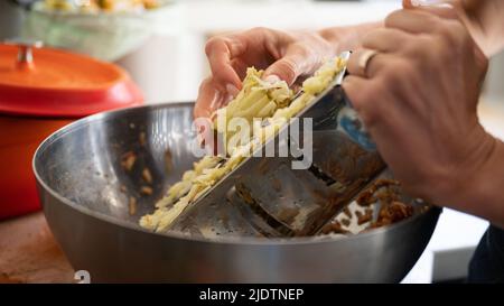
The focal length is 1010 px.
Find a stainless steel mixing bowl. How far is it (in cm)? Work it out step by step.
Position in the image: (178, 255)
Opposite edges: (34, 167), (403, 275)
Apparent size = sqrt((403 - 34)^2 + (275 - 167)^2) = 384 px
True size: about 30.0 cm
Distance = focal length * true size / apparent size = 1010 * 30.0 / 384 = 78.9 cm
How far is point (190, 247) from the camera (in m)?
0.743
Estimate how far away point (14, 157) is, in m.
1.000
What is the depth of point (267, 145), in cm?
79.9
